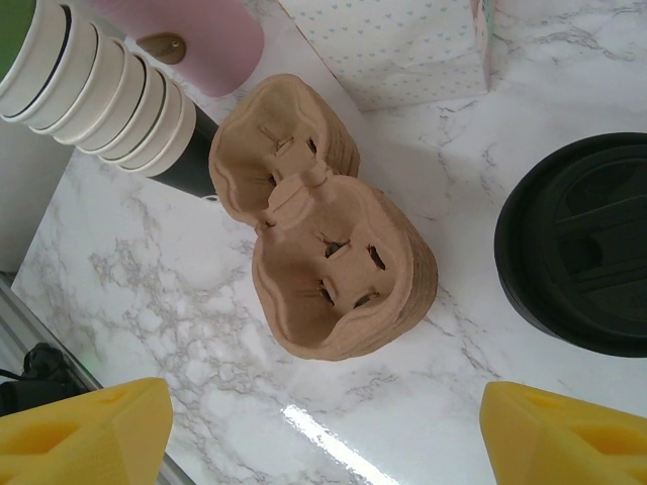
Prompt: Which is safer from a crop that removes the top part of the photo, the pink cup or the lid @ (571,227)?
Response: the lid

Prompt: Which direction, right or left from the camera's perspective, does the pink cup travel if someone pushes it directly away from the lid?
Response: left

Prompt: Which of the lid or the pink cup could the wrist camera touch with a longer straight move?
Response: the pink cup

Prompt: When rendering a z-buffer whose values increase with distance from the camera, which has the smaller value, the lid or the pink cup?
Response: the lid

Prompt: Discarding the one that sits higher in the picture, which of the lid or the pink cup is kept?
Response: the lid

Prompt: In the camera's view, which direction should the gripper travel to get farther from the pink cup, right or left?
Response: right

